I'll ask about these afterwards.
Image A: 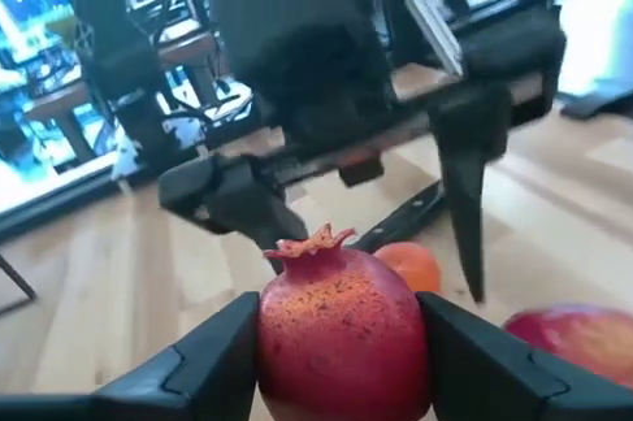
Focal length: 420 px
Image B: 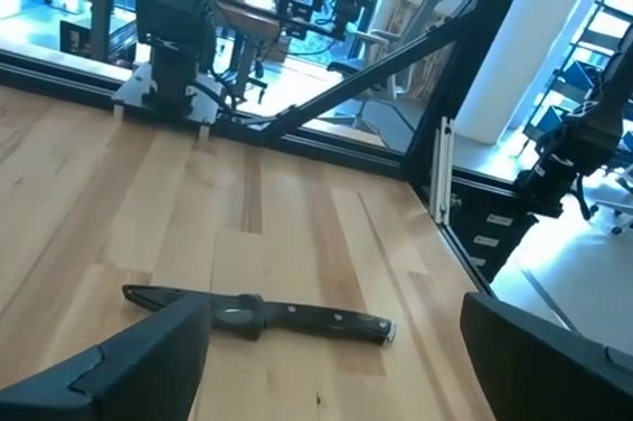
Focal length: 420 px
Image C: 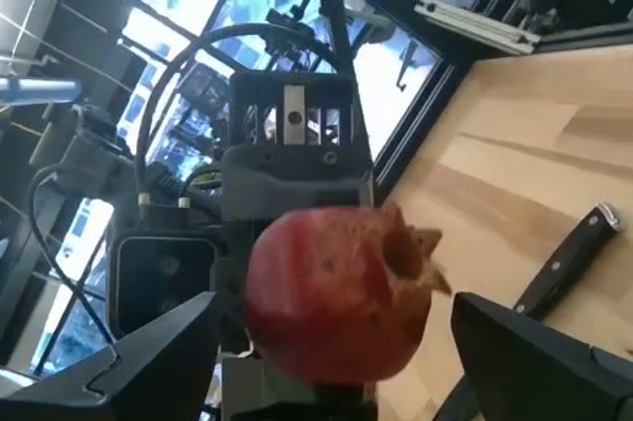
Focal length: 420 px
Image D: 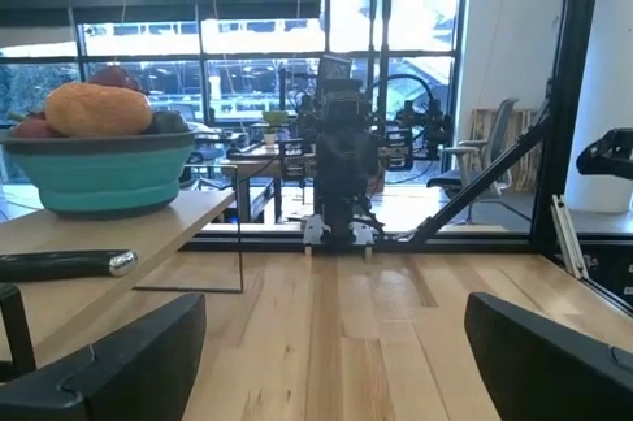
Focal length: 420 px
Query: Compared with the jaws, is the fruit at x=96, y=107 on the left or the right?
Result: Confirmed: left.
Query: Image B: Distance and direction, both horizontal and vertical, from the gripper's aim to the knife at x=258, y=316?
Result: About 4.4cm left and 9.6cm down.
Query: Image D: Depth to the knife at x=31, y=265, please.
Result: Roughly 26.3cm.
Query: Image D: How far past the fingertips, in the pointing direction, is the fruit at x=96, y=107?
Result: The fruit at x=96, y=107: 28.6cm.
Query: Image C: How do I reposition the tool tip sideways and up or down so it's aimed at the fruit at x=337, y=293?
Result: 0.3cm left and 1.0cm up to line up with the fruit at x=337, y=293.
